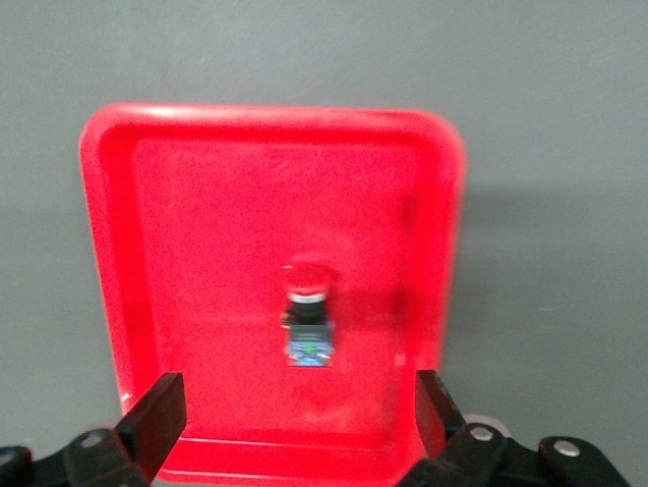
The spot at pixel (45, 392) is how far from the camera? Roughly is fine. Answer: About 15 inches.
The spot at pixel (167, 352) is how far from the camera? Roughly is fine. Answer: About 14 inches.
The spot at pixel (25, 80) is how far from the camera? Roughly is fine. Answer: About 11 inches.
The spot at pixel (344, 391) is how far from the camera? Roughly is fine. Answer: About 14 inches.
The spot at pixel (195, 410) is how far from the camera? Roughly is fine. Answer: About 15 inches.
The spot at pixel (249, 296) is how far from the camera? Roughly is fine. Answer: About 13 inches.
